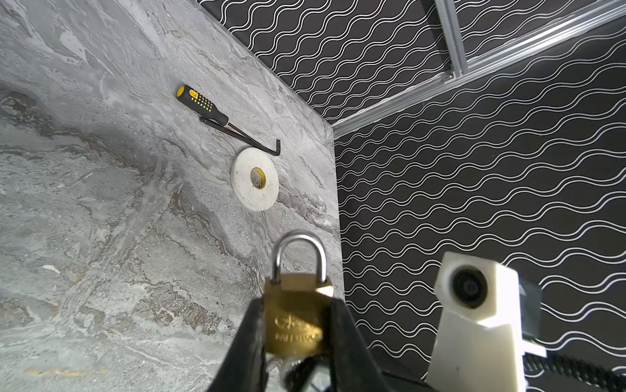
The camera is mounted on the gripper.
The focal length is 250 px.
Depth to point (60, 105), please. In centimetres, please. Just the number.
25.5
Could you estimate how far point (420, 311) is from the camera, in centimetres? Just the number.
60.5
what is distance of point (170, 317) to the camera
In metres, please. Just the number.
0.317
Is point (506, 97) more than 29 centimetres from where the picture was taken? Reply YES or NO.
YES
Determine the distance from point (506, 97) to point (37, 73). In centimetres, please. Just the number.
85.5
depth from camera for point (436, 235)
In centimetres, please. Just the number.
62.1
